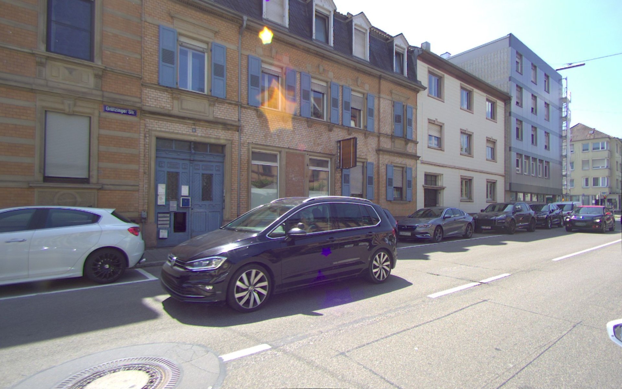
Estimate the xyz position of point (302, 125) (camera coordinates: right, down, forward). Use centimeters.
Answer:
(-47, -290, 1360)

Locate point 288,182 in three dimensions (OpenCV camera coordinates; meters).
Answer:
(-1.03, -0.55, 13.19)

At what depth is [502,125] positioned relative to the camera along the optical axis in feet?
85.9

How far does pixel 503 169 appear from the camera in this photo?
26108 millimetres

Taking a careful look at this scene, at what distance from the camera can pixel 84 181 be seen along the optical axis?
8758 mm

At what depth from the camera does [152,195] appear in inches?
391

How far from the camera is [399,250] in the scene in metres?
6.54

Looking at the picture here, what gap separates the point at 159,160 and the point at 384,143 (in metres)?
11.0

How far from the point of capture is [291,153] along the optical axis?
13325mm

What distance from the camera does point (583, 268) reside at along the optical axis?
7.20m

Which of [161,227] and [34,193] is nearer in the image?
[34,193]

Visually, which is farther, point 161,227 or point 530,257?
point 161,227

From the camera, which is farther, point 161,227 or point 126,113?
point 161,227

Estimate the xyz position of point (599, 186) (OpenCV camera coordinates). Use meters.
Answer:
(47.93, -1.58, 53.44)

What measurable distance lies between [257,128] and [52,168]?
634 cm

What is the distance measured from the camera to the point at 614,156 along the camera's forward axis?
56785 millimetres

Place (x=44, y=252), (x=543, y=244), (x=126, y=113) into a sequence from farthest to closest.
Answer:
(x=543, y=244) → (x=126, y=113) → (x=44, y=252)

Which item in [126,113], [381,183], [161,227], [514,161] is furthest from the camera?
[514,161]

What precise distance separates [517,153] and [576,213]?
1046 centimetres

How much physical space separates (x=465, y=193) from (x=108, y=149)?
71.1 ft

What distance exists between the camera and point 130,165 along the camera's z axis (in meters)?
9.54

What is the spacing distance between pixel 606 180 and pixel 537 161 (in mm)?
37262

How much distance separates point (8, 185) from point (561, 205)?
33854 millimetres
